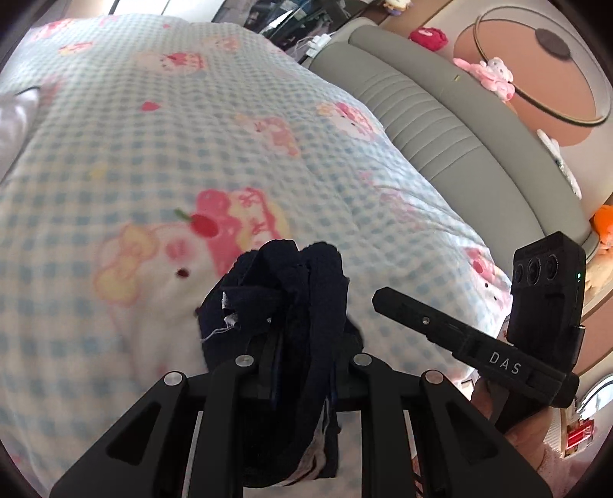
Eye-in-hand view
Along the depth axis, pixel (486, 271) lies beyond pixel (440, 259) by 86 millimeters.
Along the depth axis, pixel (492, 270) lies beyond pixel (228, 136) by 100 millimeters.
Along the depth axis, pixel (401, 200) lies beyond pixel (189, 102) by 125 millimeters.
